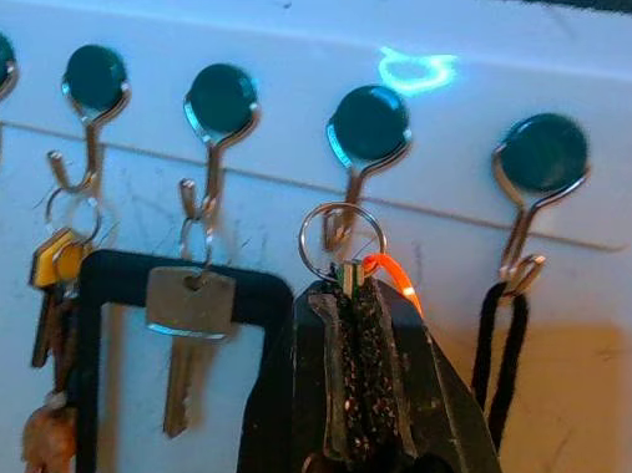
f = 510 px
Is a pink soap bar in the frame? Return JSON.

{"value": false}

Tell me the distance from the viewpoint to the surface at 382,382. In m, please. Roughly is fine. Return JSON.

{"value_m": 0.07}

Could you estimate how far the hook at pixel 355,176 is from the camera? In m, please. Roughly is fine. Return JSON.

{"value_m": 0.13}

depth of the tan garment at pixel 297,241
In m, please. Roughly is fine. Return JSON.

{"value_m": null}

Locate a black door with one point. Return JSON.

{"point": null}

